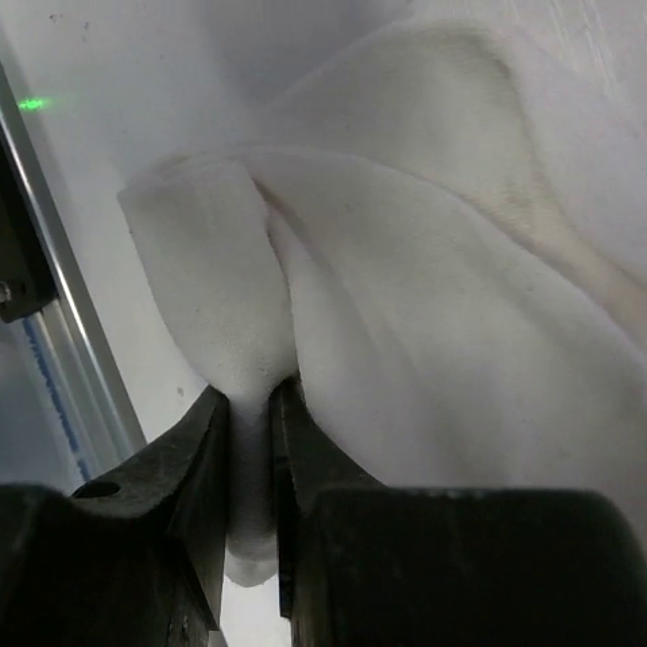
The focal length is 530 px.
Input: Left or right: where is the aluminium rail at x=54, y=270 relative to the jaws?
Output: left
Input: teleop check: sideways distance from claw to the plain white sock at x=438, y=270?
Output: right by 1.6 in
Input: Please estimate how far the aluminium rail at x=54, y=270 lies ahead of the gripper tips along its pointing axis.
Output: around 3.8 in
